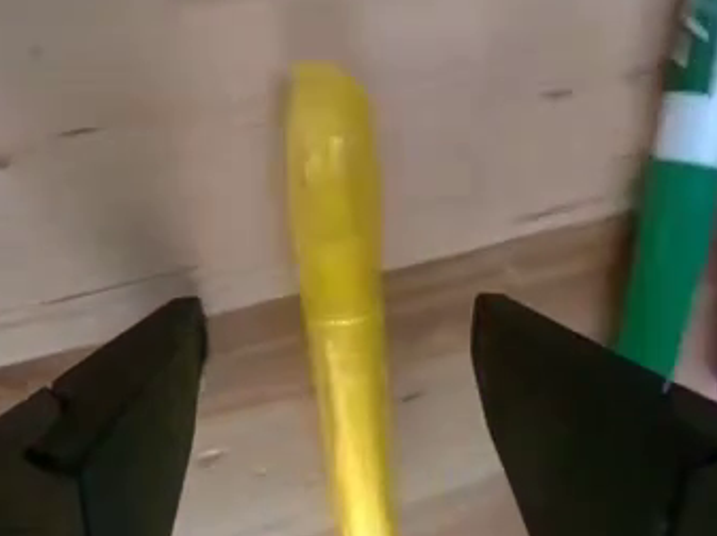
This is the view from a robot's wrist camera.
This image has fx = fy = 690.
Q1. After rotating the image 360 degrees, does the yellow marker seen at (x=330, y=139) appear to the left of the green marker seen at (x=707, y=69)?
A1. yes

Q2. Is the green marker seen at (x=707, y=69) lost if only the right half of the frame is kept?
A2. no

